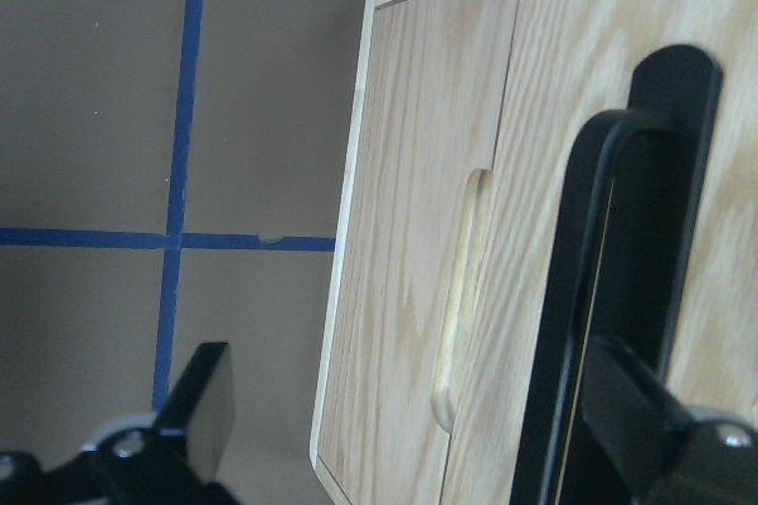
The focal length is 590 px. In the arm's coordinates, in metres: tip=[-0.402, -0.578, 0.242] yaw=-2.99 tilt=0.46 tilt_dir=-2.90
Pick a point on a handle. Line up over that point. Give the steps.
Handle: pixel (636, 163)
Spot straight below the gripper: (220, 220)
Offset right in the picture ≈ 0.076 m
Offset up in the picture ≈ 0.049 m
Picture right, in the arm's axes = (cos(yaw), sin(yaw)) = (cos(-2.99), sin(-2.99)) = (-0.989, -0.151)
Picture up, in the arm's axes = (-sin(yaw), cos(yaw)) = (0.151, -0.989)
Move = offset right * picture right + offset up * picture up = 0.076 * (-0.989, -0.151) + 0.049 * (0.151, -0.989) = (-0.068, -0.060) m
Goal = tip + move = (-0.402, -0.578) + (-0.068, -0.060) = (-0.470, -0.638) m
Length of the move = sqrt((-0.068)^2 + (-0.060)^2) = 0.091 m
Lined up to begin with (within 0.02 m)? 0.091 >= 0.02, so no
